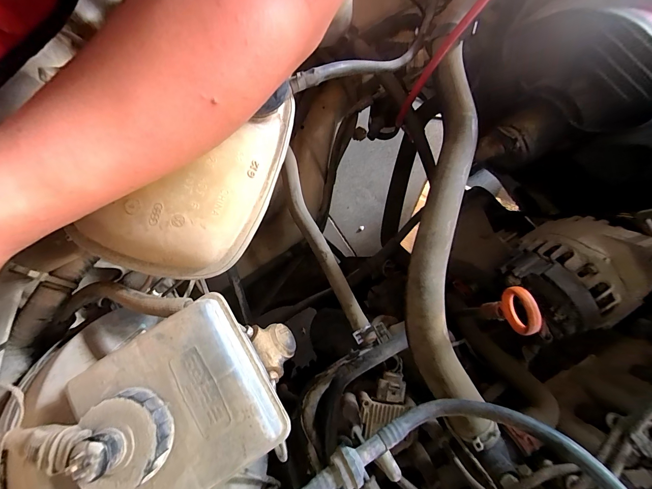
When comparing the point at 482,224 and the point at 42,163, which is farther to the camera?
the point at 482,224

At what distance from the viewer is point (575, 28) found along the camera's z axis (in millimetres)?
410

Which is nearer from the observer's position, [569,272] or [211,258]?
[211,258]

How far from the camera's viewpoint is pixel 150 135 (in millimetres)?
162

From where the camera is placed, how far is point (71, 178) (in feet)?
0.508

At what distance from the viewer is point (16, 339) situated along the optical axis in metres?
0.252

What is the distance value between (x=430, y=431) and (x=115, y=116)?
0.408 m

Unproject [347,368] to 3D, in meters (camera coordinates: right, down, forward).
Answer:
(0.026, 0.150, 0.350)

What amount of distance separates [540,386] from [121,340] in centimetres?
44.5

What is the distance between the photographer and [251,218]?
0.249 meters

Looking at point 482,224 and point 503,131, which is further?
point 482,224

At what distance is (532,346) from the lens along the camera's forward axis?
396mm

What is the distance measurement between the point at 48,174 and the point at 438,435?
0.409m

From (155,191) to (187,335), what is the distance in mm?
110

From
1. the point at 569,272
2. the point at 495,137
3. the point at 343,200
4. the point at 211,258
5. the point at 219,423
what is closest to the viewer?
the point at 219,423

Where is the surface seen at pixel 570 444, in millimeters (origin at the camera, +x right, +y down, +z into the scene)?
(171, 140, 204)

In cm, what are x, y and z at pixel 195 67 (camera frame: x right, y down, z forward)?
(-6.9, -9.3, 15.3)

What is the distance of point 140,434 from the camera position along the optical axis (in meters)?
0.155

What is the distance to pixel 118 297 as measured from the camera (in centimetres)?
23.2

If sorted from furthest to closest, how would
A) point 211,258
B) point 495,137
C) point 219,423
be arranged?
1. point 495,137
2. point 211,258
3. point 219,423

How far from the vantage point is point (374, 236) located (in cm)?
103.6

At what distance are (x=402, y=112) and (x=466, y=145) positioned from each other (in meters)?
0.149

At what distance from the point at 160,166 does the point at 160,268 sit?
0.092 m
